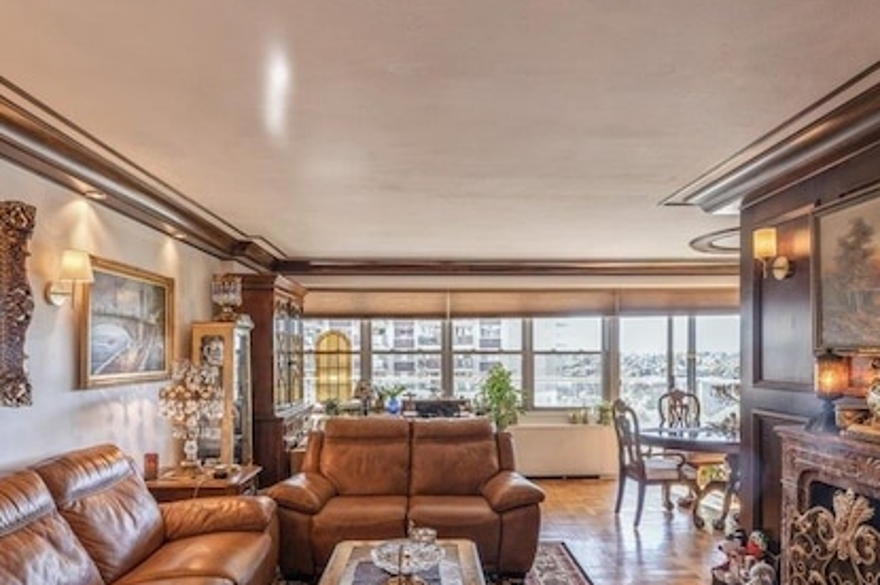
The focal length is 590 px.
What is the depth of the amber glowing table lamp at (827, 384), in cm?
250.4
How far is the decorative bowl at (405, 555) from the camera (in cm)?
250.8
